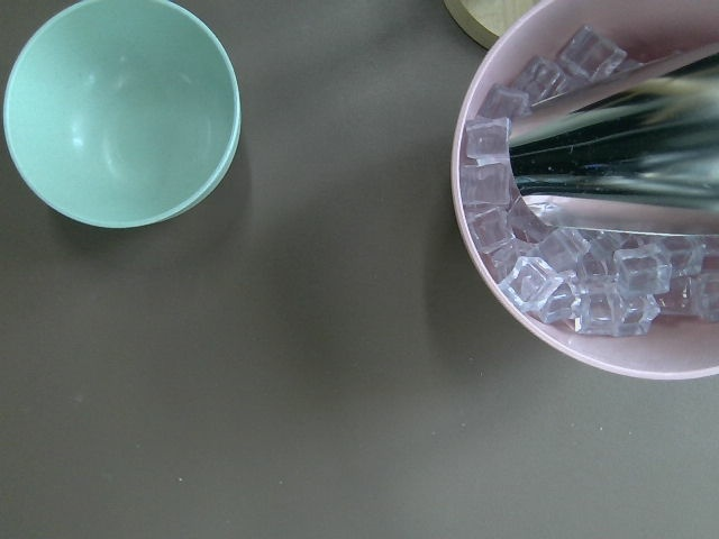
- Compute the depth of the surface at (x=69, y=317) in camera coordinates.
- 13.5 in.
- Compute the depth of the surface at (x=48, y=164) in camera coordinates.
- 12.0 in.
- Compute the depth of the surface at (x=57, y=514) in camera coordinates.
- 13.3 in.
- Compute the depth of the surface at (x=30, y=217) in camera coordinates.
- 13.6 in.
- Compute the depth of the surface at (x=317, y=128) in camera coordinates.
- 13.7 in.
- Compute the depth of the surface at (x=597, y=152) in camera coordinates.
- 9.9 in.
